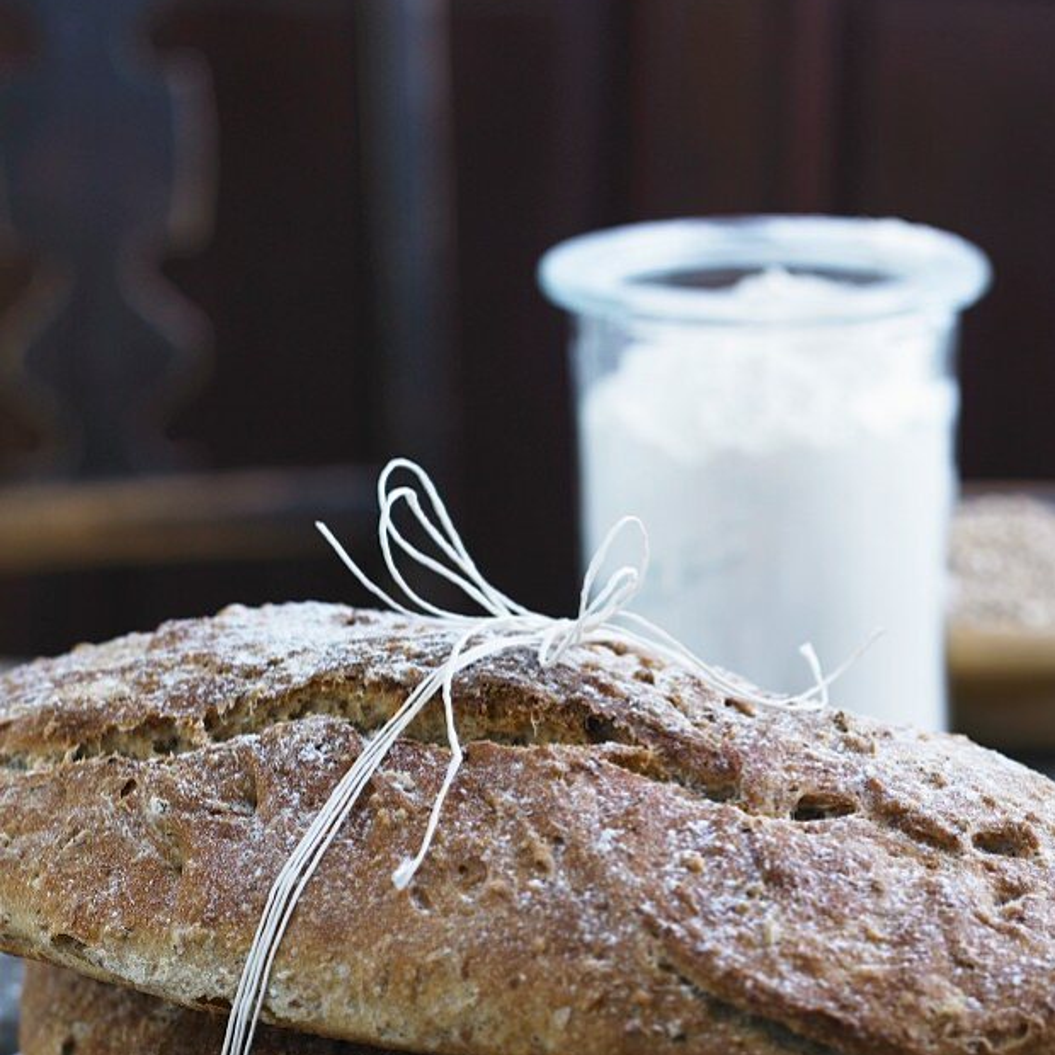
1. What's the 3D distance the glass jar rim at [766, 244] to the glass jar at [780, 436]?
0.085 m
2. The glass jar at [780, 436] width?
0.104 m
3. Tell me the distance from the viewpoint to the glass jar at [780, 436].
0.910 m
